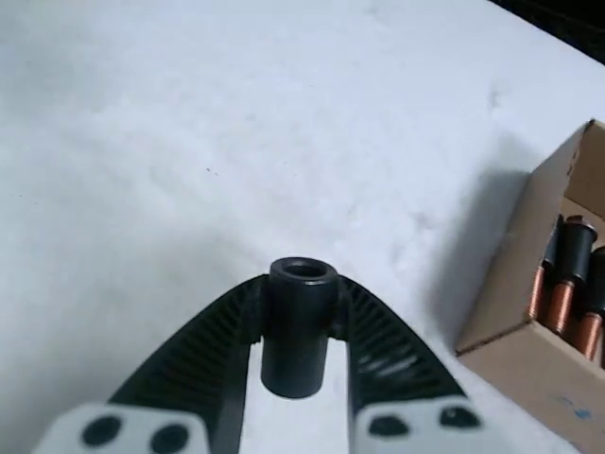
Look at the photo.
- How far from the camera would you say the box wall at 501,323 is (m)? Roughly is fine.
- 0.18 m
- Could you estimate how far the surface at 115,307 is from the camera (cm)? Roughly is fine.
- 18 cm
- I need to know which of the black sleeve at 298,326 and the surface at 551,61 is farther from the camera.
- the surface at 551,61
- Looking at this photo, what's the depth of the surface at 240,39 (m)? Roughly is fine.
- 0.28 m
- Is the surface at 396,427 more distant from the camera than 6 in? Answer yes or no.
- no
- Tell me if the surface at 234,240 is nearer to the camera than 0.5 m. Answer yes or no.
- yes
